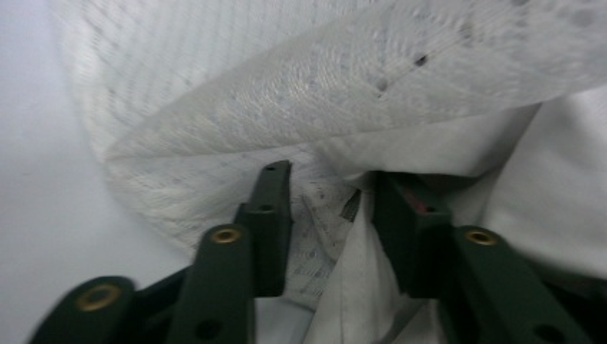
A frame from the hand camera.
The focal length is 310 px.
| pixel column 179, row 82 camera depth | 0.12 m |
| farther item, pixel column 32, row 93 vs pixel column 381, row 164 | pixel column 32, row 93 |
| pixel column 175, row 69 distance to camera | 0.12 m |
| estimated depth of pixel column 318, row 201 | 0.10 m |
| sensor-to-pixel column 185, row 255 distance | 0.10 m |
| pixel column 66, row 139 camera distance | 0.11 m |
